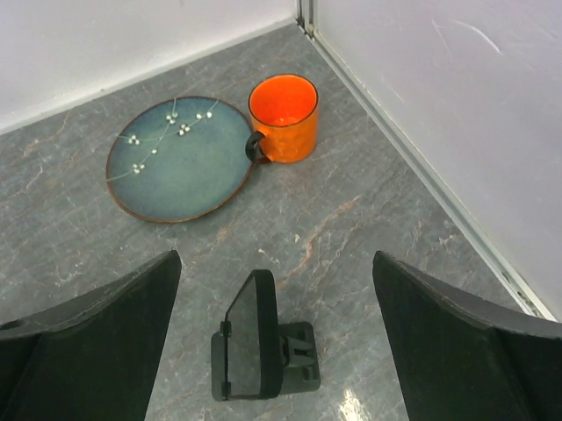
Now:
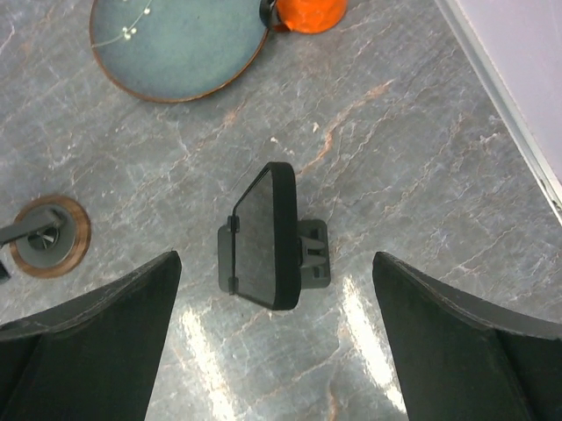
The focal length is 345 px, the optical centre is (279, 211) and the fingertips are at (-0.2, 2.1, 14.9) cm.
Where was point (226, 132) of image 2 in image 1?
[219, 245]
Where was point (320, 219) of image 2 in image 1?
[306, 321]
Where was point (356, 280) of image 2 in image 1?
[346, 380]
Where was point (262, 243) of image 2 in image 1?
[253, 349]
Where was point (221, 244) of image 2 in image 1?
[214, 350]
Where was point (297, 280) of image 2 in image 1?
[278, 365]
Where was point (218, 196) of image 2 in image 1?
[211, 304]
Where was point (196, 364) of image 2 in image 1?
out of view
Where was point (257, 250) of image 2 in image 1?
[249, 356]
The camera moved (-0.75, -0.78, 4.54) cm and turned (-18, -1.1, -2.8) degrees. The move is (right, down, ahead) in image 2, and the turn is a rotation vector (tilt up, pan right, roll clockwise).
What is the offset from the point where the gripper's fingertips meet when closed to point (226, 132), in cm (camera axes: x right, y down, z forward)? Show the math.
In image 1: (219, 245)
Lens distortion: small
With the camera's turn undone = (219, 245) rotated by (18, 1.1, 2.8) degrees = (226, 133)
Shift in y = 133 - 132 = 1 px, too small to triangulate
Estimated depth ≈ 38.5 cm
Right of the camera = (x - centre x) * depth / focal length = (226 - 279) * 38.5 / 345 = -5.9 cm
Down from the camera = (y - centre y) * depth / focal length = (132 - 211) * 38.5 / 345 = -8.8 cm
Offset = (right, down, depth) - fingertips = (-5.9, -8.8, 38.5) - (-0.2, 2.1, 14.9) = (-5.7, -10.9, 23.6) cm
Between the fingers? no
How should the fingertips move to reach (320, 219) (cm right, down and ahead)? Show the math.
In image 1: (306, 321)
Lens distortion: small
With the camera's turn undone = (306, 321) rotated by (18, 1.1, 2.8) degrees = (309, 210)
Shift in x = 309 - 320 = -11 px
Pixels from centre = 309 - 279 = 30 px
Depth = (focal length * move right - pixels from centre * move ahead) / shift = (345 * (-0.75) - 30 * 4.54) / (-11) = (-258.75 - 136.2) / (-11) = -394.95 / (-11) = 35.9 cm
Right of the camera = (x - centre x) * depth / focal length = (320 - 279) * 35.9 / 345 = 4.3 cm
Down from the camera = (y - centre y) * depth / focal length = (219 - 211) * 35.9 / 345 = 0.8 cm
Offset = (right, down, depth) - fingertips = (4.3, 0.8, 35.9) - (-0.2, 2.1, 14.9) = (4.5, -1.3, 21.0) cm
Between the fingers? no
